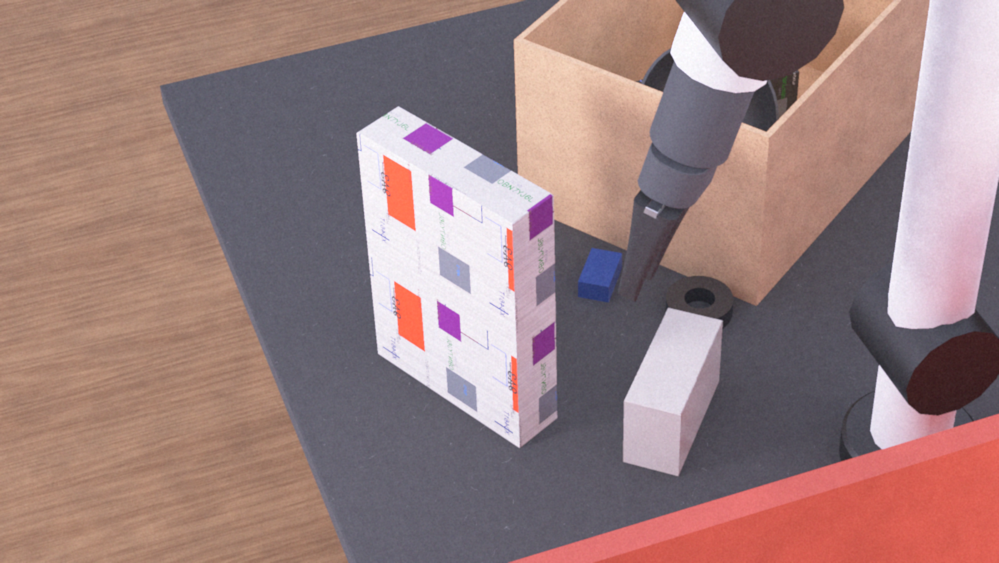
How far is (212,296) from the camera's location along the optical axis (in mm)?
3271

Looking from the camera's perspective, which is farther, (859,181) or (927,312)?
(859,181)

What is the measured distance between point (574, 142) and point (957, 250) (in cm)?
52.6

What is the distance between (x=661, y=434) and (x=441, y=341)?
233 millimetres

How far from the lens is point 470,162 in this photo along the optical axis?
5.990ft

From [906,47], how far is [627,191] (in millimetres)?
352

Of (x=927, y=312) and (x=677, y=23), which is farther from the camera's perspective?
(x=677, y=23)

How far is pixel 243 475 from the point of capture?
297.6 centimetres

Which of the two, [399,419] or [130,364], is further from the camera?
[130,364]

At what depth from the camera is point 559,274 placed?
2136 millimetres

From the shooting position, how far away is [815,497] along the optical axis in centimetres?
133.6

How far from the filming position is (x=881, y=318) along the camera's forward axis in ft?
5.909

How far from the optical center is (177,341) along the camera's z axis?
3194 mm

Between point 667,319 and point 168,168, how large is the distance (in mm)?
1745

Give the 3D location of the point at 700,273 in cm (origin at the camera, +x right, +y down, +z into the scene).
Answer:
(21.1, -0.8, 211.4)

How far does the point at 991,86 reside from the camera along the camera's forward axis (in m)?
1.590

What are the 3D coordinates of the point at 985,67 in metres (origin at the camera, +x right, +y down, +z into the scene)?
(0.380, -0.167, 1.577)
